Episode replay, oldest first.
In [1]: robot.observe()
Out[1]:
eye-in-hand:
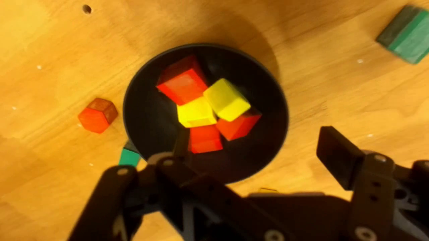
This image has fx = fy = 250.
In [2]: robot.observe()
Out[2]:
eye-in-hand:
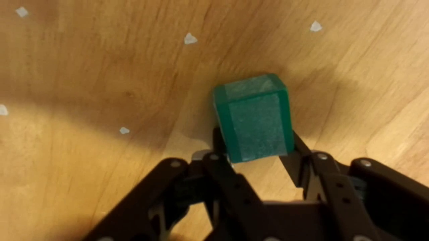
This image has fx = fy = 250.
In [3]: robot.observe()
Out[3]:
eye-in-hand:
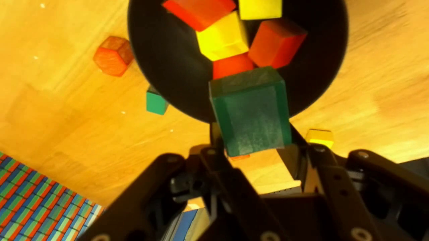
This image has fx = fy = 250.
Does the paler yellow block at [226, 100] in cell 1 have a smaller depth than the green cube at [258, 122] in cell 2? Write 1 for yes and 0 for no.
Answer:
0
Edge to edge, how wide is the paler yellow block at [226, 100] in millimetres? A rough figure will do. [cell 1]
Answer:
34 millimetres.
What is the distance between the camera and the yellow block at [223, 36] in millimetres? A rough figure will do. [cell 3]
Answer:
213 millimetres.
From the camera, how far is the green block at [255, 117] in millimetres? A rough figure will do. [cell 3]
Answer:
135 millimetres.
